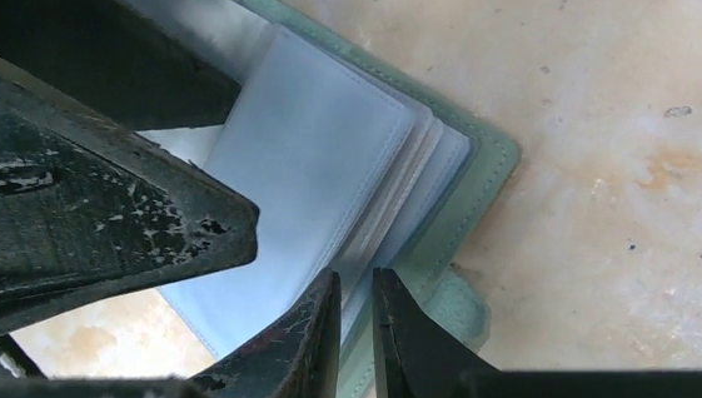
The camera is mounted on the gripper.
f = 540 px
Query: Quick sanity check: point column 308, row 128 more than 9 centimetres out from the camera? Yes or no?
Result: yes
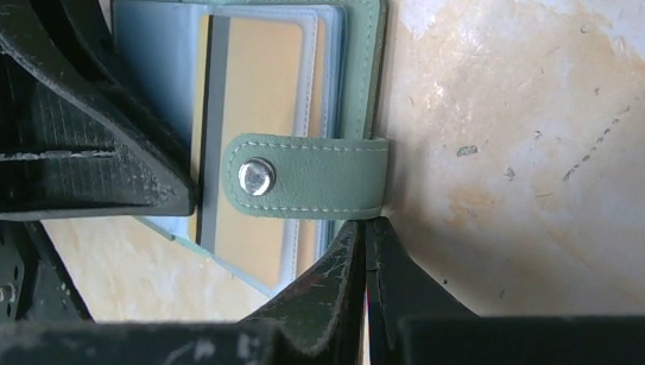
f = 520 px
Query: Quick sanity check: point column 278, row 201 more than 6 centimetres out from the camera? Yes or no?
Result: yes
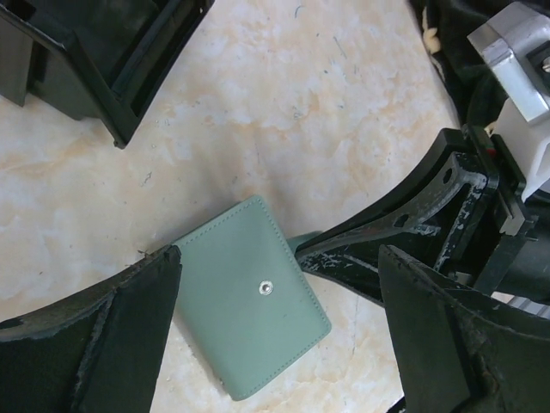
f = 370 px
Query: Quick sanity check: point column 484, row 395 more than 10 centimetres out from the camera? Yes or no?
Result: no
